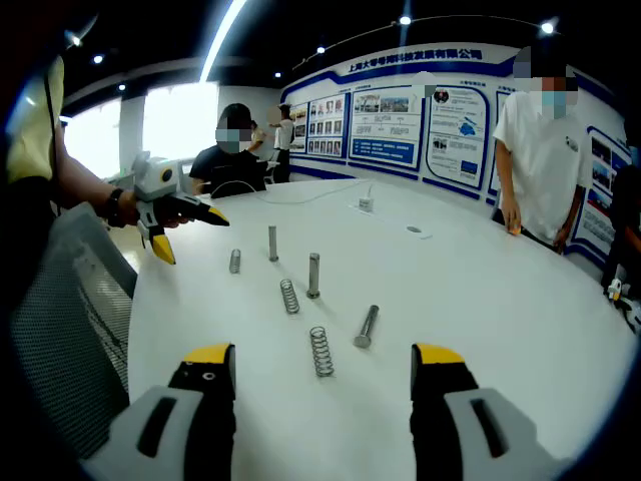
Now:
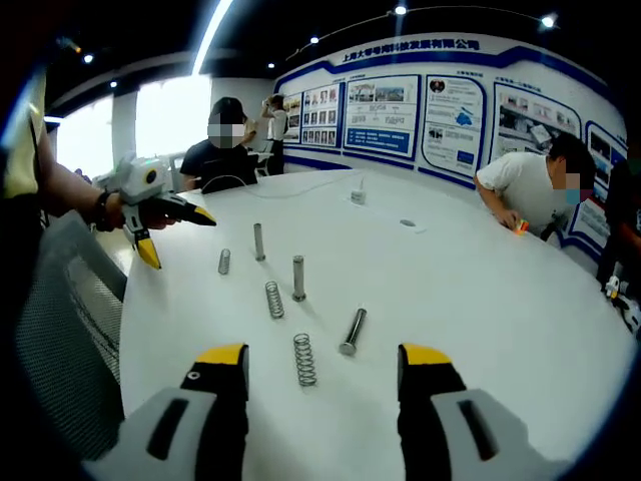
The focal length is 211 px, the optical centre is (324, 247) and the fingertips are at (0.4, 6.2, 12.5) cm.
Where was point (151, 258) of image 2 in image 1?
[166, 253]
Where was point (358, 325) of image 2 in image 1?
[371, 319]
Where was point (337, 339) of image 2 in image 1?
[351, 332]
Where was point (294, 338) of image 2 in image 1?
[311, 331]
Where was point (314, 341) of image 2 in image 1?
[330, 334]
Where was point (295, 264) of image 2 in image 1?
[312, 261]
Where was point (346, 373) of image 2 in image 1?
[360, 365]
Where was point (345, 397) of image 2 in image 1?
[360, 387]
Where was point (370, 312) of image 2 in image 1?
[381, 308]
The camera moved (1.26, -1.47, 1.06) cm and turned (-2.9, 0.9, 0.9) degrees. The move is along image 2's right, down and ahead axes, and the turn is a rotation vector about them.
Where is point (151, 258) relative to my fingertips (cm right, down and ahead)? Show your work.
In image 1: (166, 253)
Lens distortion: too large to triangulate
Estimated depth ≈ 20.2 cm
Right of the camera ≈ -21.8 cm
Down from the camera ≈ 1.3 cm
Offset = (right, down, depth) - fingertips = (-21.8, 1.3, 20.2) - (0.4, 6.2, 12.5) = (-22.2, -4.9, 7.7) cm
Between the fingers? no
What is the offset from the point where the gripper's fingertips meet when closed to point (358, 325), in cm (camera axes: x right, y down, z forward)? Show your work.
In image 1: (371, 319)
Lens distortion: small
Corrected for the turn = (371, 319) rotated by (2.9, -0.9, -0.9) degrees = (368, 306)
Shift in y = 306 - 325 = -19 px
Pixels from centre = 306 - 247 = 59 px
Depth = (focal length * move down - pixels from centre * move ahead) / shift = (211 * (-1.47) - 59 * 1.06) / (-19) = (-310.17 - 62.54) / (-19) = -372.71 / (-19) = 19.6 cm
Right of the camera ≈ 3.3 cm
Down from the camera ≈ 7.6 cm
Offset = (right, down, depth) - fingertips = (3.3, 7.6, 19.6) - (0.4, 6.2, 12.5) = (2.9, 1.4, 7.1) cm
Between the fingers? no
